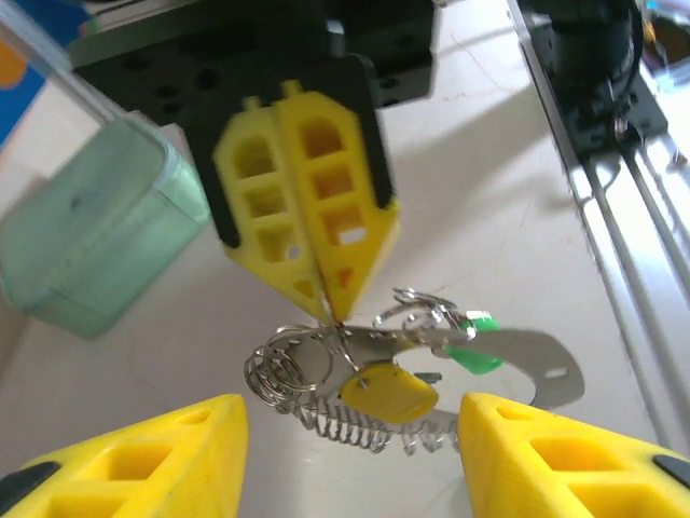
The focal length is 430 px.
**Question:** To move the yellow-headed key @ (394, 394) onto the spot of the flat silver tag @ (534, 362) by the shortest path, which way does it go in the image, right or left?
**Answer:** right

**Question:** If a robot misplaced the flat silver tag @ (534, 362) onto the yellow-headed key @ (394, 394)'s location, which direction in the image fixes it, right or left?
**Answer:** right

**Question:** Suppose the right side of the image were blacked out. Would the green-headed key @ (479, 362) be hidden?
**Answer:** yes

